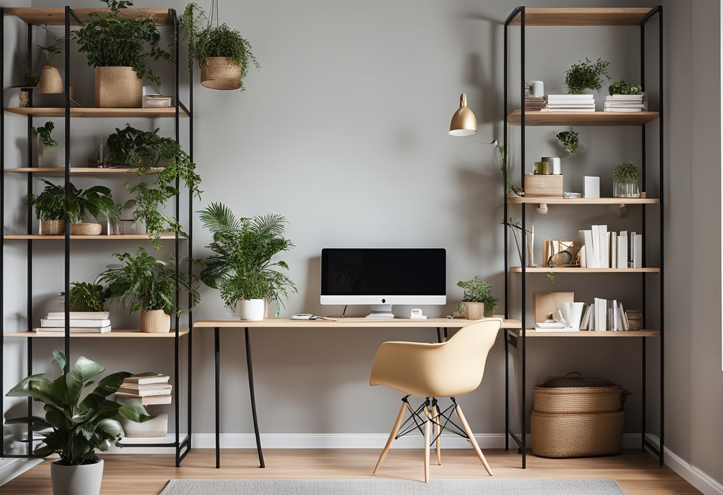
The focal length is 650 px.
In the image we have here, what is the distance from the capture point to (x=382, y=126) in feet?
13.4

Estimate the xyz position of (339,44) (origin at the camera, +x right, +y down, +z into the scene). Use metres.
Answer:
(-0.14, -1.27, 4.08)

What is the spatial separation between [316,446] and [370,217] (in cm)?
145

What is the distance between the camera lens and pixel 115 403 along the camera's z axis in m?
3.05

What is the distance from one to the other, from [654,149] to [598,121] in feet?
1.25

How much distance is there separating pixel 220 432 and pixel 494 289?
192 cm

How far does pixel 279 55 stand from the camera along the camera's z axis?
4076 millimetres

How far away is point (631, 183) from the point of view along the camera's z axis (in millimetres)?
3833

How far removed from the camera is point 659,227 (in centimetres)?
394

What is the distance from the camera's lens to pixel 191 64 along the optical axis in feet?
12.8

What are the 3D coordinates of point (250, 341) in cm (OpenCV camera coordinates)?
(-70, 59, 409)

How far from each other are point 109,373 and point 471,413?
89.8 inches

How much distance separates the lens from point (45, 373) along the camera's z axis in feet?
12.8

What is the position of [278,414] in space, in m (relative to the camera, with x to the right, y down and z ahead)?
(-0.52, 1.04, 4.05)

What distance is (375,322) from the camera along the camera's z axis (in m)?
3.66

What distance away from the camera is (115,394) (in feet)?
12.4

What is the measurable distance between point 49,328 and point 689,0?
393cm

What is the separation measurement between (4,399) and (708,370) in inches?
147
